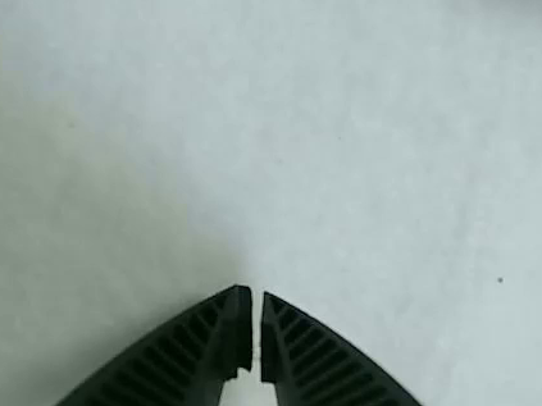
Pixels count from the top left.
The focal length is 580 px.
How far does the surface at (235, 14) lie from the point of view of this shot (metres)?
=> 0.132 metres
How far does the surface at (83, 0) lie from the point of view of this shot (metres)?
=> 0.127 metres
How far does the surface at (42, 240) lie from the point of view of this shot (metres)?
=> 0.124 metres
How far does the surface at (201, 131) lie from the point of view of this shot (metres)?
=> 0.130 metres
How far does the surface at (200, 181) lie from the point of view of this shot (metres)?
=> 0.130 metres
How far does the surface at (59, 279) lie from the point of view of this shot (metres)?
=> 0.124 metres
